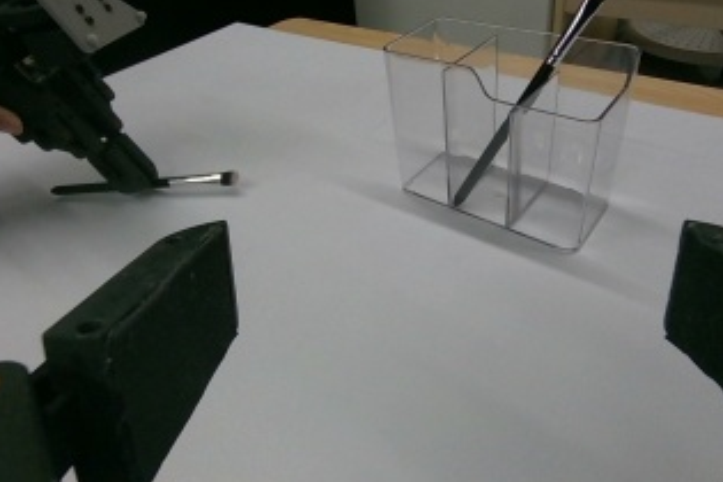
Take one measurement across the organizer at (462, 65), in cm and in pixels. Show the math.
True span ≈ 13.2 cm
Opposite edges: (392, 116), (619, 150)
Apparent span = √((619 − 392)² + (150 − 116)²) = 230 px
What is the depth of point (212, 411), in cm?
22.6
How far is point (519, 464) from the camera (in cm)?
19.5
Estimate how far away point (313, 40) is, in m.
0.61
